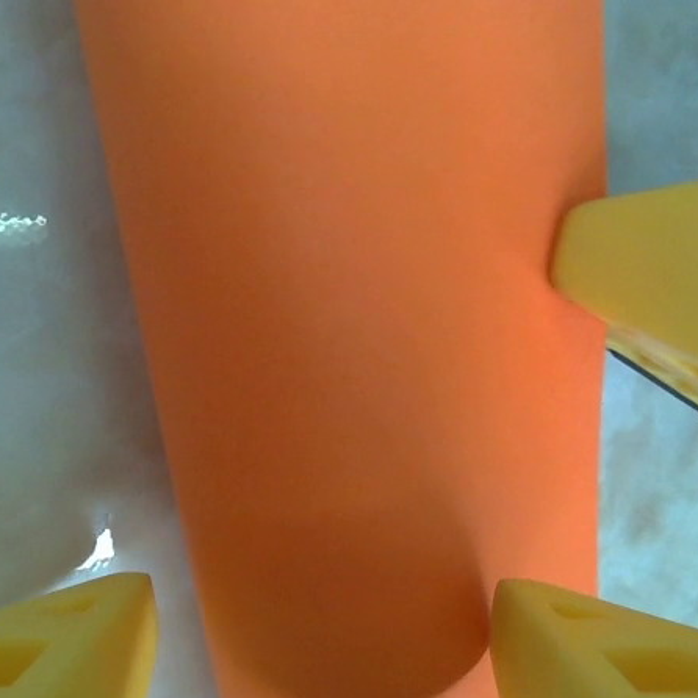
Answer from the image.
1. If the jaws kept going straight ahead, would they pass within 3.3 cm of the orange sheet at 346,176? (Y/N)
N
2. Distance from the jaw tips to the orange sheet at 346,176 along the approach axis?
7 mm
